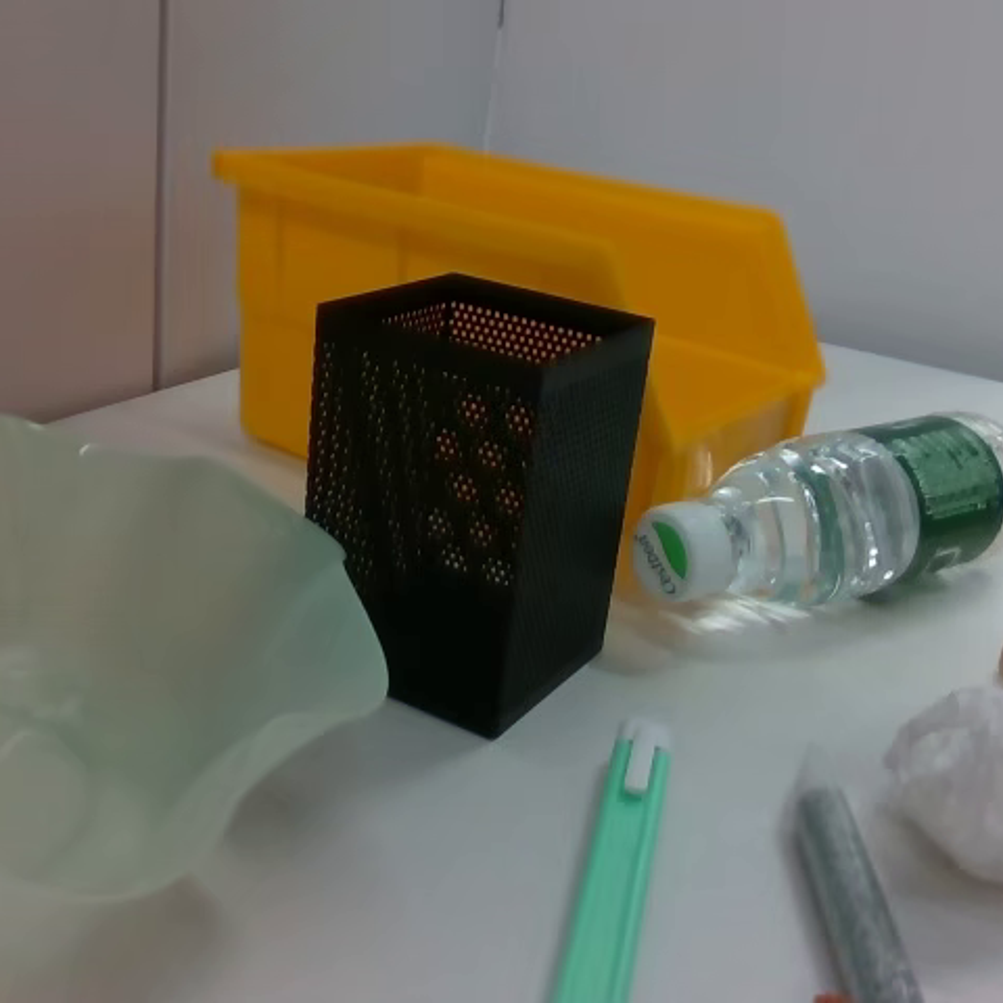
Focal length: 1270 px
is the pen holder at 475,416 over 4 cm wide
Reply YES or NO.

YES

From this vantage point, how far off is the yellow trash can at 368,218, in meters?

0.464 m.

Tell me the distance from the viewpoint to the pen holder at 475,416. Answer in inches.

The camera is 12.8 in from the pen holder at 475,416.

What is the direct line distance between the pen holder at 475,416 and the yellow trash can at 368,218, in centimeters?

That's roughly 16.6 cm.

